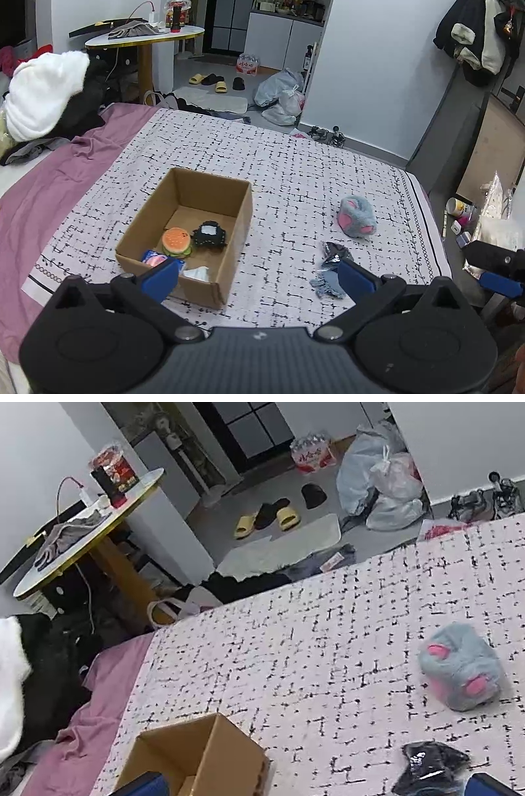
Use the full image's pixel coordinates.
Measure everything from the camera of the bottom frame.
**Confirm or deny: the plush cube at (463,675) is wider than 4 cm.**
Yes

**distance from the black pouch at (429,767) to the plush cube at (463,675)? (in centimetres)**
I get 9.6 cm.

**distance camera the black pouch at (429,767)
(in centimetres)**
I'd estimate 39.8 cm.

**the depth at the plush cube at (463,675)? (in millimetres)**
428 mm.

